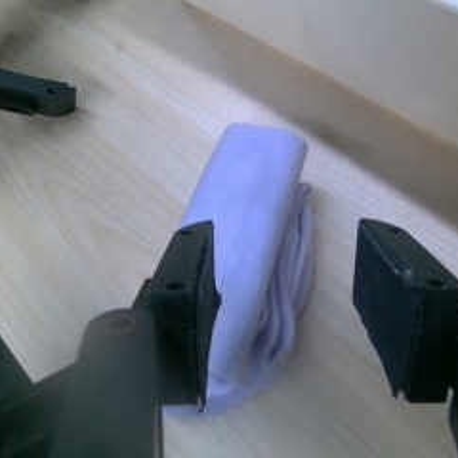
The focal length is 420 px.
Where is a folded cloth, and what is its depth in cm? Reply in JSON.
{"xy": [256, 258], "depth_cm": 13.8}
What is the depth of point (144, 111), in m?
0.201
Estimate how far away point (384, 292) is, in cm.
8.2
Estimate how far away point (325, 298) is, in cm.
15.4
